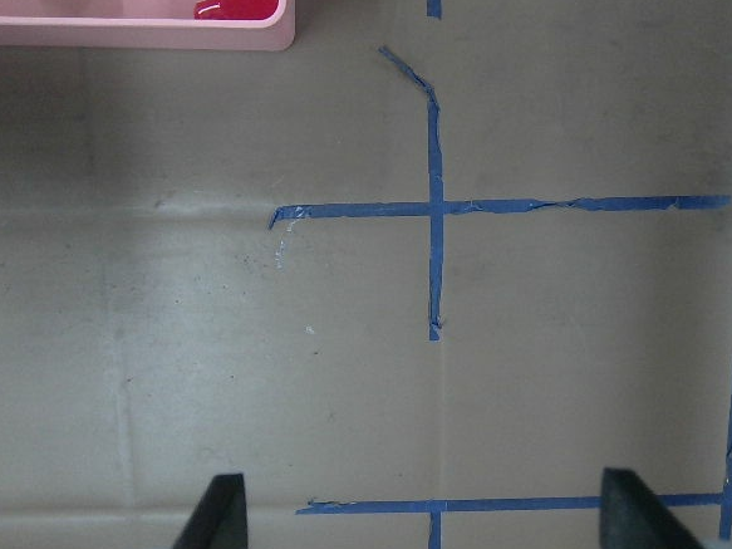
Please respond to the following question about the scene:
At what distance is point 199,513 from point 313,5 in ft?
1.231

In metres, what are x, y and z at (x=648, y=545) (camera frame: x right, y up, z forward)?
(0.057, -0.055, 0.117)

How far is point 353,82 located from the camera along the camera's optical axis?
0.421 meters

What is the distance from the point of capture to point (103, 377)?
458mm

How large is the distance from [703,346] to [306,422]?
0.315 meters

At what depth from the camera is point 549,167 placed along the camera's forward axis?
16.87 inches

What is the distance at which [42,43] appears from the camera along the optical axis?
1.329 feet

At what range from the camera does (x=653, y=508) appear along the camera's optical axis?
121 millimetres

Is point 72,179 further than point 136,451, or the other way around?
point 136,451

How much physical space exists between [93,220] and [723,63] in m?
0.476

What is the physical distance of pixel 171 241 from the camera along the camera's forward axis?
441mm

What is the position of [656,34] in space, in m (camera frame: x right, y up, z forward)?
(0.207, 0.172, 0.413)

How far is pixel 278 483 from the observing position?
470mm

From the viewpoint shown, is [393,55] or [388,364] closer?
[393,55]

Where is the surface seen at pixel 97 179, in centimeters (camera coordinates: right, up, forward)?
(-19.8, 7.0, 43.4)

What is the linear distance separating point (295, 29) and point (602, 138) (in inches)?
9.26

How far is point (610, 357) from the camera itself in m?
0.451

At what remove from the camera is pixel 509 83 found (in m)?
0.419

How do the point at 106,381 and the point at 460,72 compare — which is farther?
the point at 106,381

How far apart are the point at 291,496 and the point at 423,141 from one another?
29.8cm

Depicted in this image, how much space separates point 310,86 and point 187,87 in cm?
8.9
